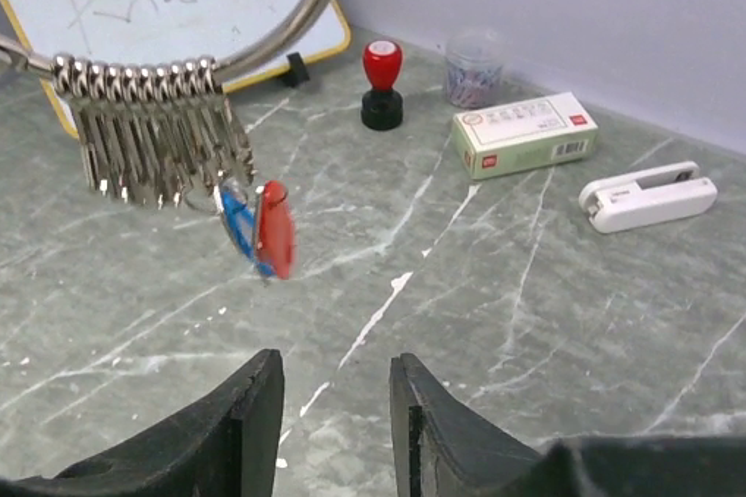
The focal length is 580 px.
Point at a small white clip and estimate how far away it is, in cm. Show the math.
Position in the image: (642, 198)
Opposite edges: (583, 210), (713, 184)
Apparent size = sqrt((713 - 583)**2 + (210 - 184)**2) = 133 px
True size ~ 10.2 cm
Depth = focal length * true size / apparent size = 580 * 10.2 / 133 = 44.5 cm
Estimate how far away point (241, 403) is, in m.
0.108
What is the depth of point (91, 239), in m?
0.481
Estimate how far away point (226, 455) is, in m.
0.095
